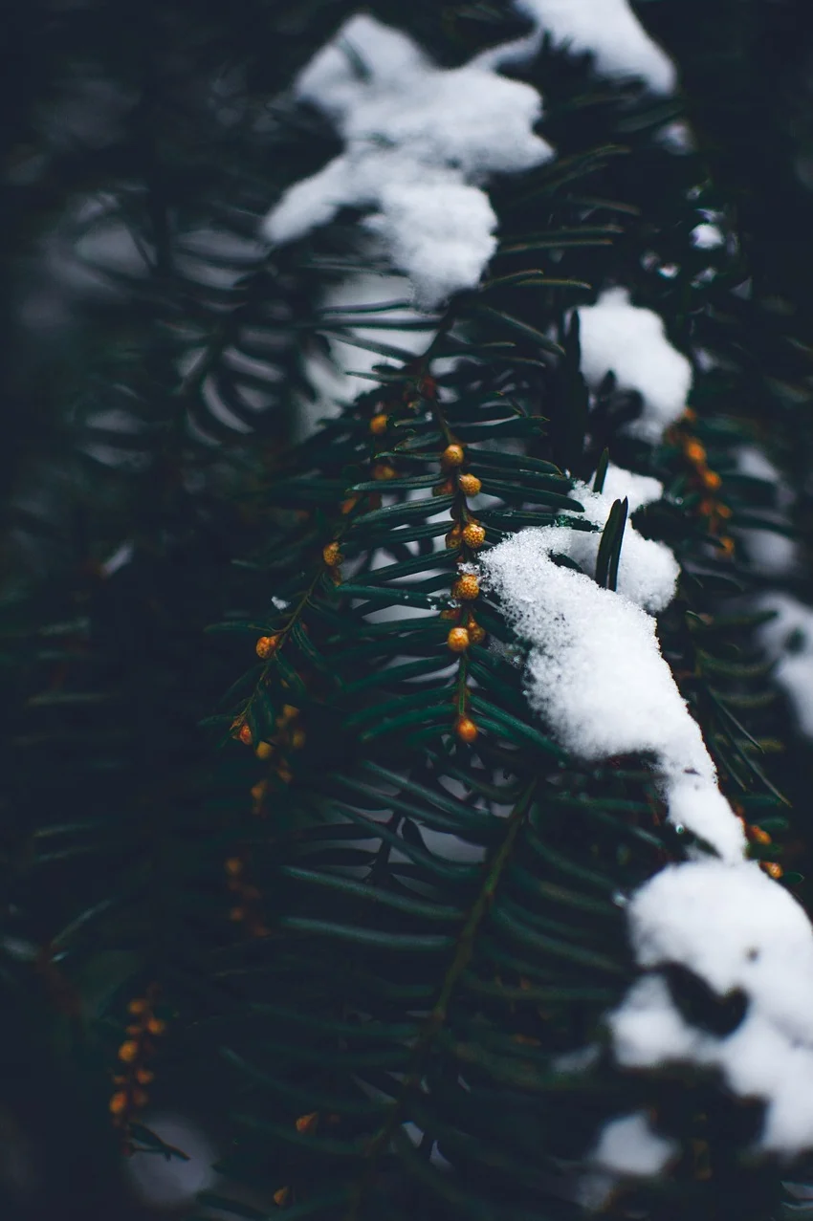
Please report the distance between the lens and the snow clump on branch at (411, 153). Answer in a sentence. -> I'd say 20.9 centimeters.
Distance of the yellow berry cluster at (706, 484) from the lens? Tell me briefly. -> Looks like 18.8 centimeters.
Relative to the camera, is the spot at pixel (22, 470) farther off than the snow at (609, 662)? -> Yes.
